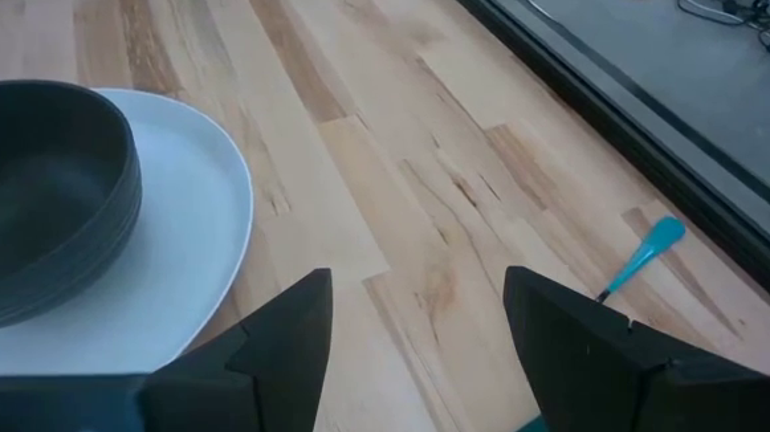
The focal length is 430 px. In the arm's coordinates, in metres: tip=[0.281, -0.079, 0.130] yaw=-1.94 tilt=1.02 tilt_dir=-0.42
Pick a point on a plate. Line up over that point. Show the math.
Plate: pixel (129, 325)
Spot straight below the gripper: (376, 417)
Error right in the image ≈ -0.143 m
Error up in the image ≈ 0.045 m
Image right, in the arm's axes = (cos(yaw), sin(yaw)) = (cos(-1.94), sin(-1.94)) = (-0.361, -0.933)
Image up, in the arm's axes = (-sin(yaw), cos(yaw)) = (0.933, -0.361)
Move = error right * image right + error up * image up = -0.143 * (-0.361, -0.933) + 0.045 * (0.933, -0.361) = (0.094, 0.117) m
New position = tip + move = (0.281, -0.079) + (0.094, 0.117) = (0.375, 0.038) m
Length of the move = sqrt(0.094^2 + 0.117^2) = 0.150 m
Lined up before moving (within 0.02 m)? 0.150 >= 0.02, so no
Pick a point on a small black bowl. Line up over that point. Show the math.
Small black bowl: pixel (47, 161)
Spot straight below the gripper: (376, 417)
Error right in the image ≈ -0.212 m
Error up in the image ≈ 0.137 m
Image right, in the arm's axes = (cos(yaw), sin(yaw)) = (cos(-1.94), sin(-1.94)) = (-0.361, -0.933)
Image up, in the arm's axes = (-sin(yaw), cos(yaw)) = (0.933, -0.361)
Move = error right * image right + error up * image up = -0.212 * (-0.361, -0.933) + 0.137 * (0.933, -0.361) = (0.204, 0.148) m
New position = tip + move = (0.281, -0.079) + (0.204, 0.148) = (0.485, 0.069) m
Length of the move = sqrt(0.204^2 + 0.148^2) = 0.252 m
Lined up before moving (within 0.02 m)? 0.252 >= 0.02, so no
